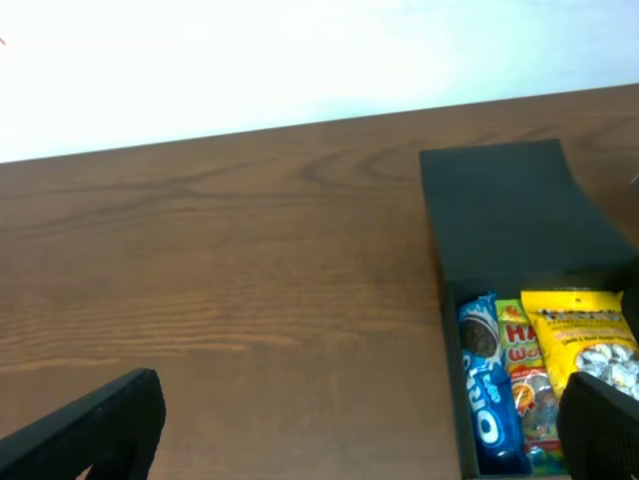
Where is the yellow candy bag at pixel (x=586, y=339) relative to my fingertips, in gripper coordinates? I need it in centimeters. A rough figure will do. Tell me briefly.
Go 22 cm right, 20 cm down and 26 cm forward.

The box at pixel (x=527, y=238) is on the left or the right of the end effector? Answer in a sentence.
With respect to the fingers, the box at pixel (x=527, y=238) is located on the right.

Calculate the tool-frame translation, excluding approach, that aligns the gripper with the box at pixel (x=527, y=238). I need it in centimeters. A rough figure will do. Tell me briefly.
Move the gripper 19 cm right and 14 cm down.

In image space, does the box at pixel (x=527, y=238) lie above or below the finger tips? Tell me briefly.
The box at pixel (x=527, y=238) appears above the finger tips in the photo.

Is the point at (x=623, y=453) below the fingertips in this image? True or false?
True.

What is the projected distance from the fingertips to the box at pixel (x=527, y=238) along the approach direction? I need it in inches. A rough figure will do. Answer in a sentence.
Only counting the approach direction, the box at pixel (x=527, y=238) is forward of the fingertip plane by 14 in.

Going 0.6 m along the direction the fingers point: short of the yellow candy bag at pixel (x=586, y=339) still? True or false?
False

